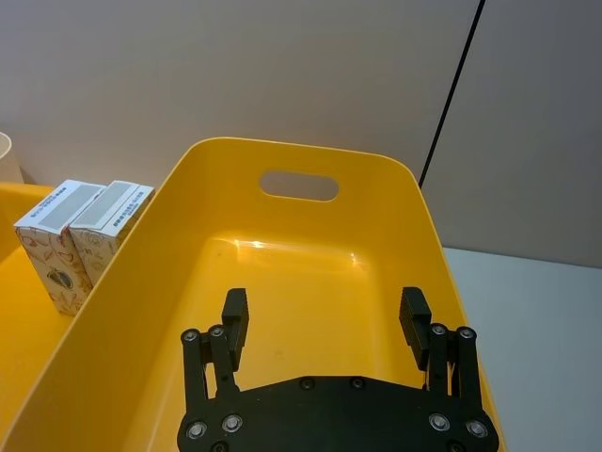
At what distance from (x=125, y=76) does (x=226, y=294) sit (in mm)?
231

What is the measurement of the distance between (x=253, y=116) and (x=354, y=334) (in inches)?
9.02

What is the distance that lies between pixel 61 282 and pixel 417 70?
33.9 centimetres

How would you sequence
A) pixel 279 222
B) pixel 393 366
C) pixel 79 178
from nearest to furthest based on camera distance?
pixel 393 366 < pixel 279 222 < pixel 79 178

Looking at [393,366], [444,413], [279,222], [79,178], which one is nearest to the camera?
[444,413]

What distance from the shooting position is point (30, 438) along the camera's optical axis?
0.151 meters

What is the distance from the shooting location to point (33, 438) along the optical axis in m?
0.153

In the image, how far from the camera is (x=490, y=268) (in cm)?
41.2

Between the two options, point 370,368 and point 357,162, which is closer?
point 370,368

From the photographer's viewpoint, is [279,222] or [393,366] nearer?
[393,366]

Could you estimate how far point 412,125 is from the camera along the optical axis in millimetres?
354

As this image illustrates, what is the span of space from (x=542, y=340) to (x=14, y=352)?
0.450 metres

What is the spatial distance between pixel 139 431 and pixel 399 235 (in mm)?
249

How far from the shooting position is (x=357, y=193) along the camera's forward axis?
370mm

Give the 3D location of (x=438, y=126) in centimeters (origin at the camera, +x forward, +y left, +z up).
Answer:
(35.5, -13.1, 9.6)

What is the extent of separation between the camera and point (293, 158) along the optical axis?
354mm

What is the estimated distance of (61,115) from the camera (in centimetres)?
38.7

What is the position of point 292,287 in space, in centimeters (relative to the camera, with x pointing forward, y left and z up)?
(36.8, 1.1, -6.1)

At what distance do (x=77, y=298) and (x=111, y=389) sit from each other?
0.109 meters

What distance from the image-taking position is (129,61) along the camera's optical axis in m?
0.345

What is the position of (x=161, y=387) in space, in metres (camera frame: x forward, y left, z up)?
(0.269, 0.104, -0.118)

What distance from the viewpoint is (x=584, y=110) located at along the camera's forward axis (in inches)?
12.80
